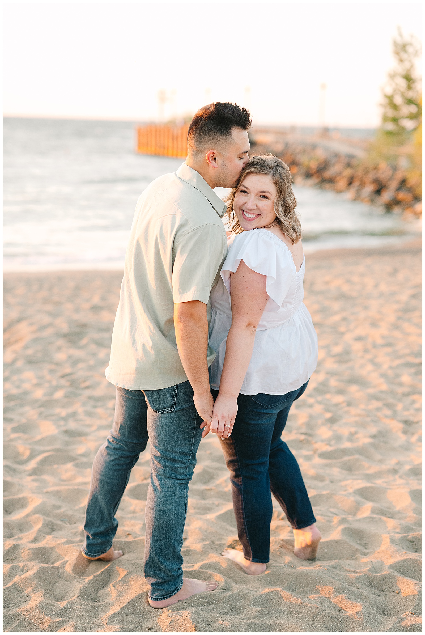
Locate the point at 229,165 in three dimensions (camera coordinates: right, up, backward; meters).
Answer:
(0.06, 0.58, -1.94)

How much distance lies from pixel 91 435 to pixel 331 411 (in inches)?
72.9

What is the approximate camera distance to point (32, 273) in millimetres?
9125

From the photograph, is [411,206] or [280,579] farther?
[411,206]

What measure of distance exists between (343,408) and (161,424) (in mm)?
2448

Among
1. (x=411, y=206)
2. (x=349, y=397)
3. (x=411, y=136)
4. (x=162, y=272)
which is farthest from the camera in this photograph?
(x=411, y=136)

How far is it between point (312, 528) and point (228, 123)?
189cm

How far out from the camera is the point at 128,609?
2107mm

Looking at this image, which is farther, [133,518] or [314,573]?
[133,518]

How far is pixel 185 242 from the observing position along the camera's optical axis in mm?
1775

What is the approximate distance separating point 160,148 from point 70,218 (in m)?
31.0

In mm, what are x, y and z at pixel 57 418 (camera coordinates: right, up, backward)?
(-1172, -766, -3846)

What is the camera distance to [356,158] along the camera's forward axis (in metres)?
29.7

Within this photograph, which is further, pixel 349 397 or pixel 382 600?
pixel 349 397

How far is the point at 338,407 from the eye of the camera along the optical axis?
4094 millimetres

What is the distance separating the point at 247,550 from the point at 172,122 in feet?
173

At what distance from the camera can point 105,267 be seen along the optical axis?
995 centimetres

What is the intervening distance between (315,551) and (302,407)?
66.2 inches

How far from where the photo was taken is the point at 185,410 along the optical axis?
6.54 feet

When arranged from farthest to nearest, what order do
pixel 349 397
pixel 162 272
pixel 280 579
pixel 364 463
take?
pixel 349 397 > pixel 364 463 > pixel 280 579 > pixel 162 272

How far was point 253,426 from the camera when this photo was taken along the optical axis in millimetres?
2105

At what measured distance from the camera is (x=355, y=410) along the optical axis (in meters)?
4.03

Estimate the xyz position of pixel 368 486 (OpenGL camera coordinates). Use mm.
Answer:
(942, -1016, -3061)
